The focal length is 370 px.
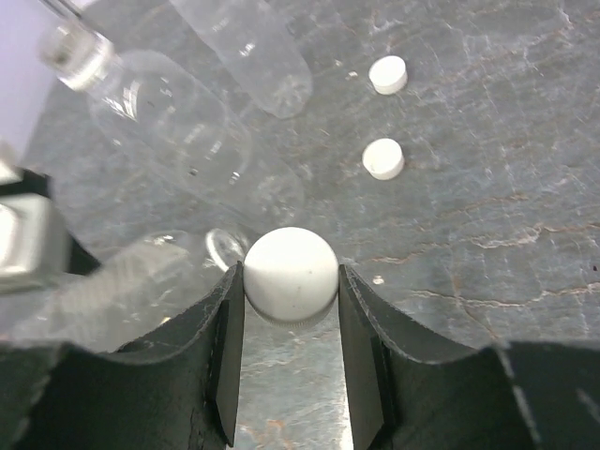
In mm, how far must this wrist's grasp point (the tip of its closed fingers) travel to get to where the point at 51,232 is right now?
120

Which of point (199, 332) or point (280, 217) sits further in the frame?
point (280, 217)

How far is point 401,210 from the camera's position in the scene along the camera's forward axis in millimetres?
283

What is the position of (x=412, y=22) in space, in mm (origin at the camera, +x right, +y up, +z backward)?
(107, 191, -342)

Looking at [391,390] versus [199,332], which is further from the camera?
[199,332]

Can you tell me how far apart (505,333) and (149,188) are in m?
0.388

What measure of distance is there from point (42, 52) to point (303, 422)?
27.2 cm

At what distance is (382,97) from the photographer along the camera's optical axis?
0.328m

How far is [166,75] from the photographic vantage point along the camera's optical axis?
0.660 ft

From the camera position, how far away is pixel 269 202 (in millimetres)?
340

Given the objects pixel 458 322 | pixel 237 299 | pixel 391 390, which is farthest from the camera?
pixel 458 322

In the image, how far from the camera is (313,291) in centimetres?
14.3

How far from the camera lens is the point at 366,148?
0.317 m

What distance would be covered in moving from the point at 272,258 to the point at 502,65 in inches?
10.29

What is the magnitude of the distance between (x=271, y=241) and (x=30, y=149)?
26.48 inches

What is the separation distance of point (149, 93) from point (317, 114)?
19.2 cm

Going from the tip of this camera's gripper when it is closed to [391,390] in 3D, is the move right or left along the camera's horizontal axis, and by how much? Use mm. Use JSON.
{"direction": "right", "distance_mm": 18}

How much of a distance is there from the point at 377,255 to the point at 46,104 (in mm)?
693

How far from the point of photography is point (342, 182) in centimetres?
31.6

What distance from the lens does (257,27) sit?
28.6cm

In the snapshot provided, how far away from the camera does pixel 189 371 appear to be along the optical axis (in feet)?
0.206

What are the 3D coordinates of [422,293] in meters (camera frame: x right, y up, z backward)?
(0.086, -0.047, -0.255)

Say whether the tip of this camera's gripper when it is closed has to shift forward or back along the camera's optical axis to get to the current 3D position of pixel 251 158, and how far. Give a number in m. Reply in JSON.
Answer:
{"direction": "forward", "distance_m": 0.111}

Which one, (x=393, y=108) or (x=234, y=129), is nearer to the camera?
(x=234, y=129)

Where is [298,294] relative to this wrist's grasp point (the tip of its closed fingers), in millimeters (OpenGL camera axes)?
(2, -6, 6)

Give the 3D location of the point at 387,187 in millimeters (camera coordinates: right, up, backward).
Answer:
(72, 31, -296)

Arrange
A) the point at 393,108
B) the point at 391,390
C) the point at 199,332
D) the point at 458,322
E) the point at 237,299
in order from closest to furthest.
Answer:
the point at 391,390, the point at 199,332, the point at 237,299, the point at 458,322, the point at 393,108
